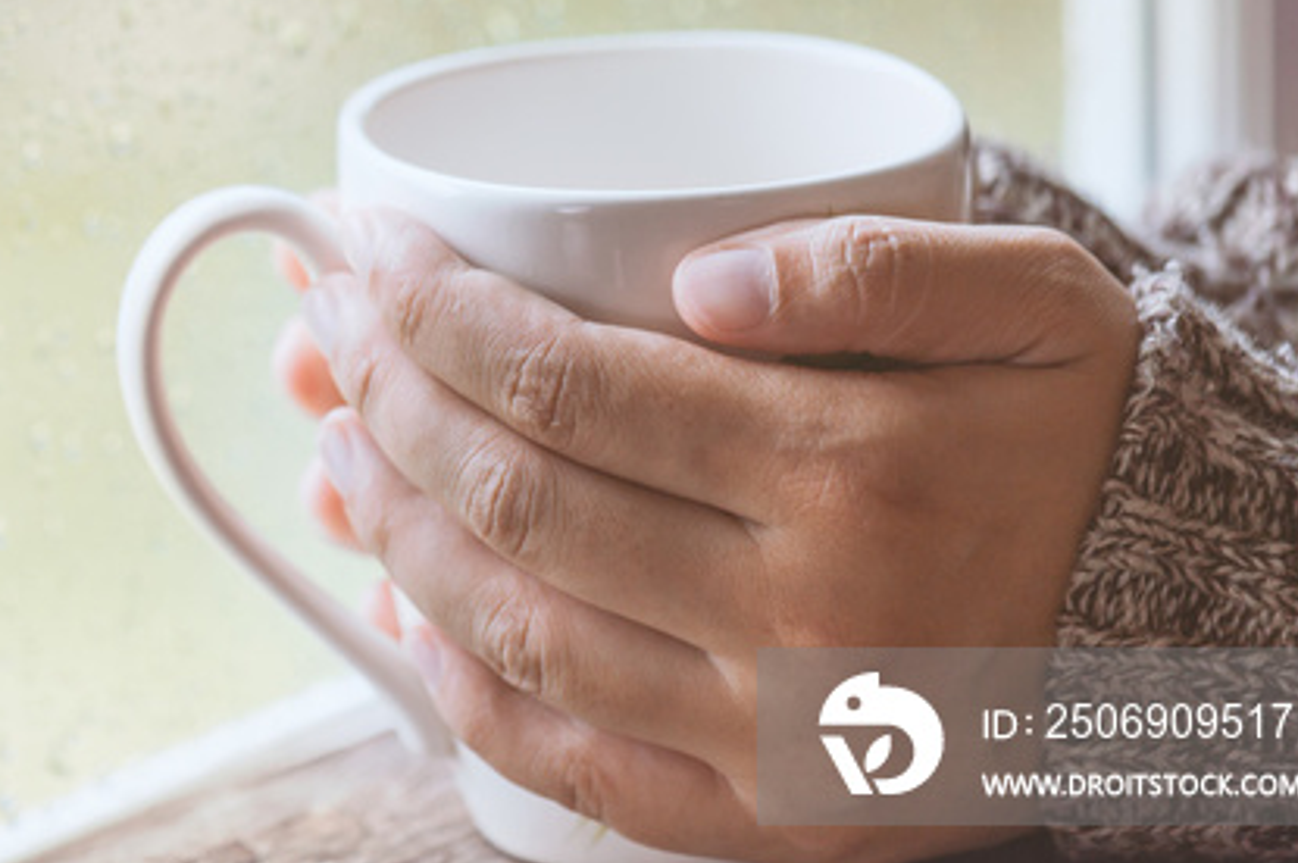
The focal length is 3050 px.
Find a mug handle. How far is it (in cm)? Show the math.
Pixel: (182, 464)
Edges: (170, 220), (420, 751)
Apparent size = sqrt((420 - 170)^2 + (751 - 220)^2) = 587 px
Real size: about 8.7 cm
Depth = focal length * real size / apparent size = 3050 * 8.7 / 587 = 45.2 cm
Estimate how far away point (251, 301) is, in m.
0.535
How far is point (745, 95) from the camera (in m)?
0.496
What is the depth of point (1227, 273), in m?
0.524
